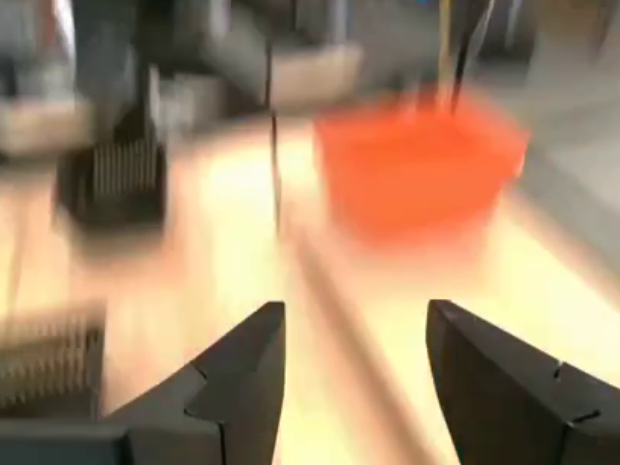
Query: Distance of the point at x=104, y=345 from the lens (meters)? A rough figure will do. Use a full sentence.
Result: The distance between the lens and the point at x=104, y=345 is 0.38 meters.
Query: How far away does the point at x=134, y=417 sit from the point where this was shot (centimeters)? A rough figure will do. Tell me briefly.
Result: The depth of the point at x=134, y=417 is 6 centimeters.
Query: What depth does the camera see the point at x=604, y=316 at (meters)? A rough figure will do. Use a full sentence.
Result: From the viewpoint of this photo, the point at x=604, y=316 is 0.35 meters away.
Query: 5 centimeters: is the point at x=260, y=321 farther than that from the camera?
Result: yes
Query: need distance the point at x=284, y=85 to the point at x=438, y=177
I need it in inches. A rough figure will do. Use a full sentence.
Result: A straight line from the point at x=284, y=85 to the point at x=438, y=177 would be 6 inches long.
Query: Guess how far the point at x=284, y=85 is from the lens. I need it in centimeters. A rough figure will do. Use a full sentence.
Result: From the lens, the point at x=284, y=85 is about 32 centimeters away.
